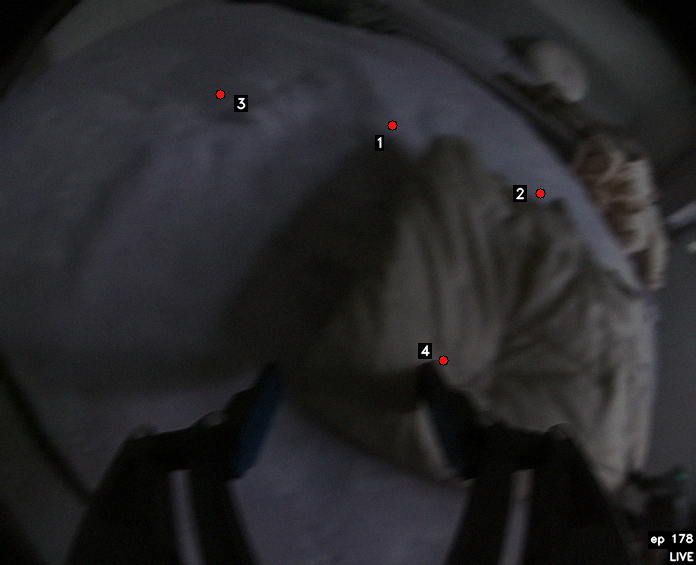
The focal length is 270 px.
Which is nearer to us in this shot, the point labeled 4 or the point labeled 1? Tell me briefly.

Should be the point labeled 4.

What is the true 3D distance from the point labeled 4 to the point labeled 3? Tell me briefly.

Just about 30.4 centimeters.

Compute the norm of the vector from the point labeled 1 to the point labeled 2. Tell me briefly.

Around 26.0 centimeters, point to point.

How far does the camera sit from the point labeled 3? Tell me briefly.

Looks like 19.4 centimeters.

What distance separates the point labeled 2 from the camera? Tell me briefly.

About 31.8 centimeters.

